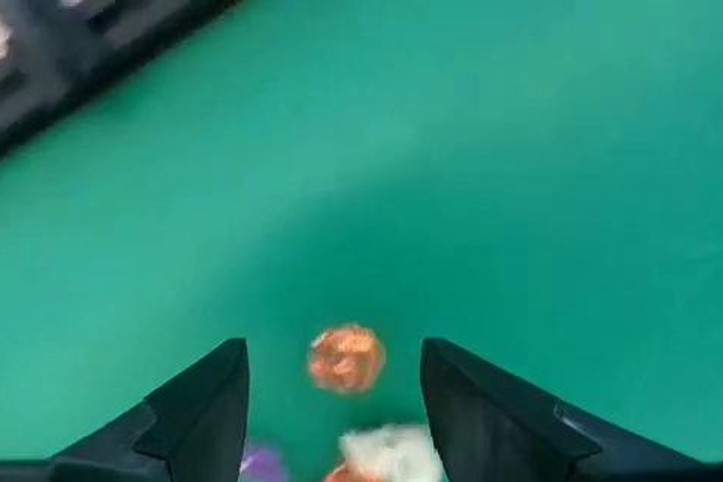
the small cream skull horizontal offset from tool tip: right: 0.02 m
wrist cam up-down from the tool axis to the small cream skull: down: 0.05 m
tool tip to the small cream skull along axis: 0.03 m
